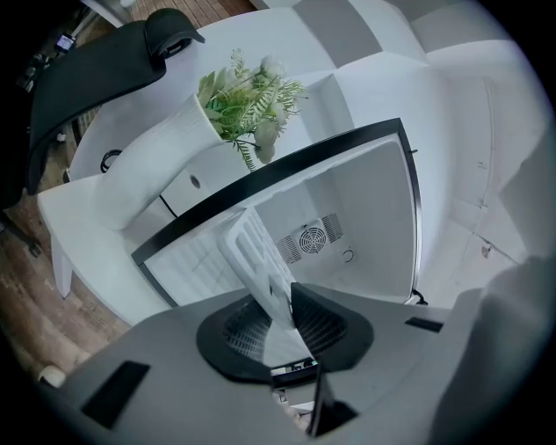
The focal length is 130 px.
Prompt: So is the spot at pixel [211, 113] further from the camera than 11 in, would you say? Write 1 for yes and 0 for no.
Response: 0

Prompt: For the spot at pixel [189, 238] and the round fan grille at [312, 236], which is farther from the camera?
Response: round fan grille at [312, 236]

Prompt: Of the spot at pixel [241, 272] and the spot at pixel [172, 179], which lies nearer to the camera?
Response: spot at pixel [241, 272]

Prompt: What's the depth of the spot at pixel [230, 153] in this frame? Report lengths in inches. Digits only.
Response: 20.3

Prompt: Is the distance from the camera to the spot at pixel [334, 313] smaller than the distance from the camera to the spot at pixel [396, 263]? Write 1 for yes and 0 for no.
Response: 1

